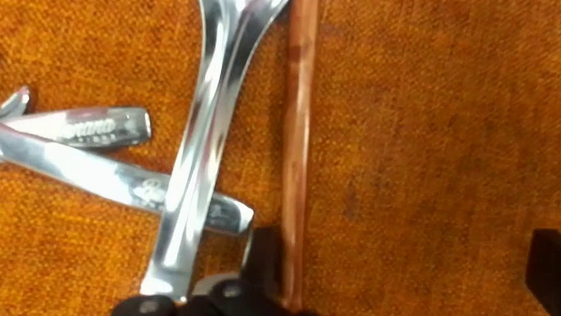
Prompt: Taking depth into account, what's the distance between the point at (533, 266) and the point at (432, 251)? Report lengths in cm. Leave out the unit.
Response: 3.4

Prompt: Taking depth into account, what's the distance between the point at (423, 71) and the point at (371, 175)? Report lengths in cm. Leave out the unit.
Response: 4.4

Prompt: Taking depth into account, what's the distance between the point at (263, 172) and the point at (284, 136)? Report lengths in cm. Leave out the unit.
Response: 1.5

